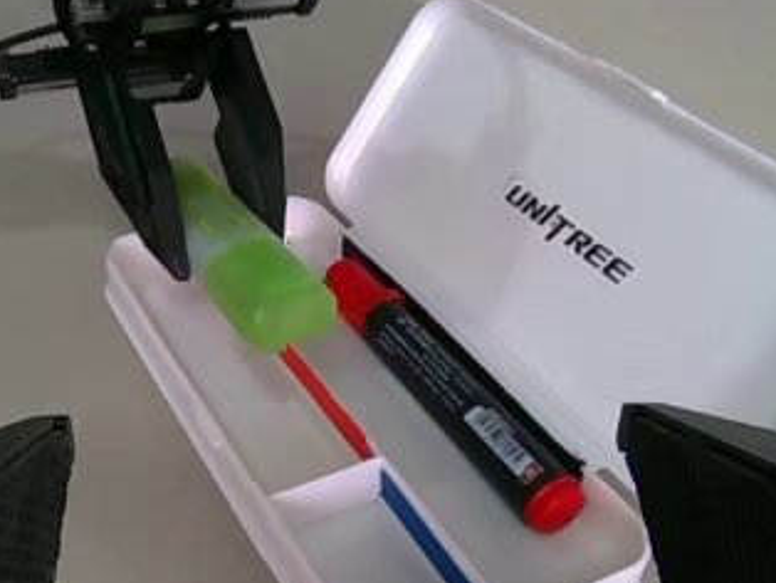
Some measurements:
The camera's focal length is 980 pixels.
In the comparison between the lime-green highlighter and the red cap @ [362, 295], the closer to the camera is the lime-green highlighter.
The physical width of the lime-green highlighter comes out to 27mm.
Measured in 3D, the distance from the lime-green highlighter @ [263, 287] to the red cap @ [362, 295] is 67mm.
